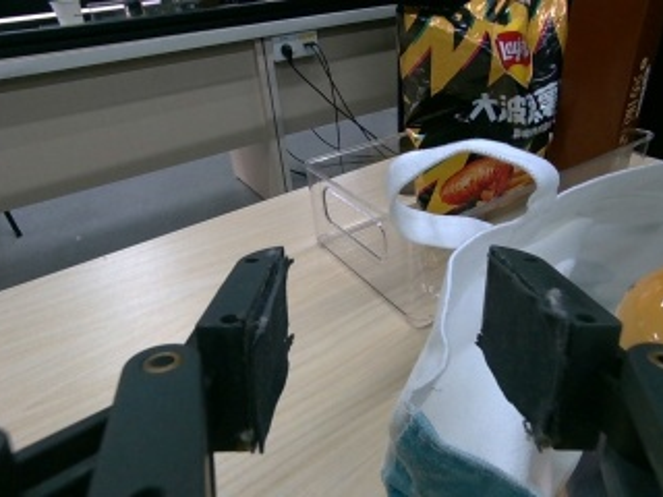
Compare the spot at (338, 301) with the spot at (34, 92): which one is closer to the camera?

the spot at (338, 301)

Need depth of the spot at (104, 400) from the camera. Round it.

28 cm

If you measured from the camera, would the spot at (334, 187) or the spot at (141, 224) be closer?

the spot at (334, 187)

From this vantage point, how far off is the spot at (626, 206)? Round it.

24 cm

Say the depth of the spot at (104, 208). Round it.

203 cm

